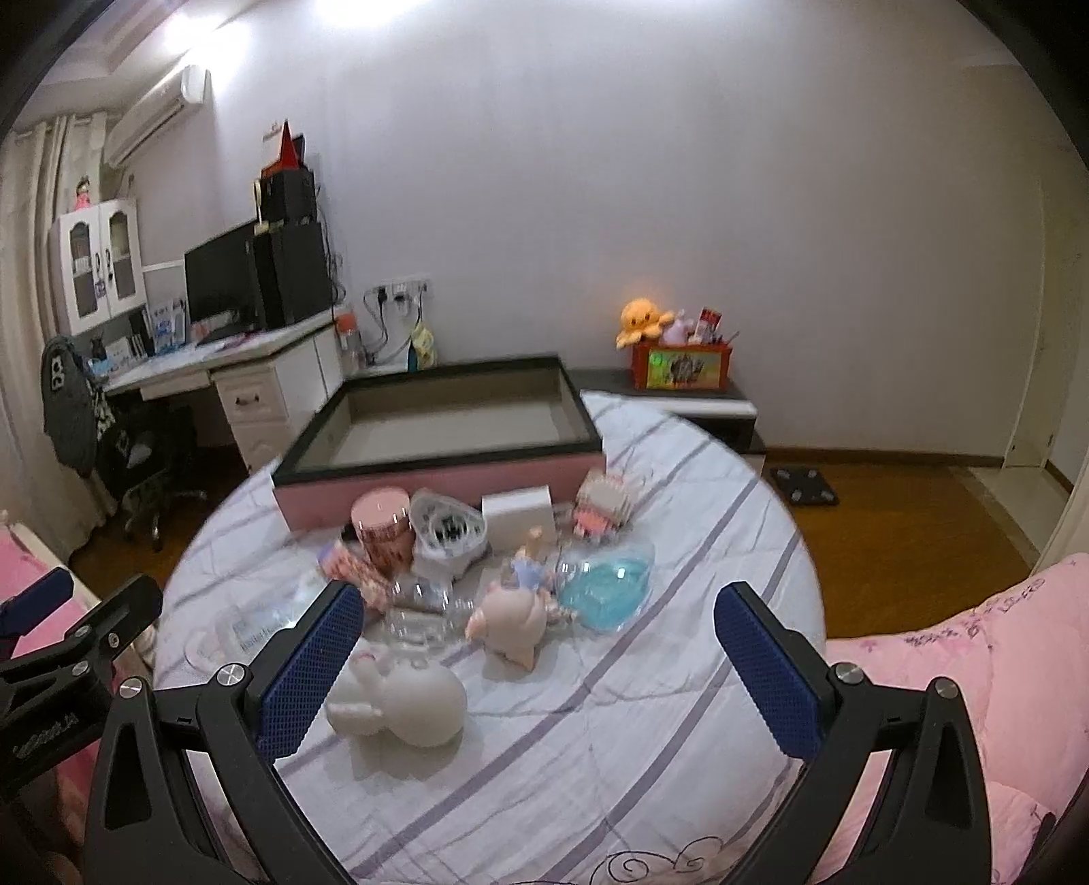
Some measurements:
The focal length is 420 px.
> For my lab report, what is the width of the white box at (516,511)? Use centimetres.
4.8 cm.
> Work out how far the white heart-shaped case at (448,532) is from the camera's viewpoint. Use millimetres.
285 mm.
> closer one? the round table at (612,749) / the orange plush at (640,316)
The round table.
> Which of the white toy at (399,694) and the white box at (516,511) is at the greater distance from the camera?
The white box.
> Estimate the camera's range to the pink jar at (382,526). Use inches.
10.4 in.
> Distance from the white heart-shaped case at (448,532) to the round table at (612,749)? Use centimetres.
17.7 cm.
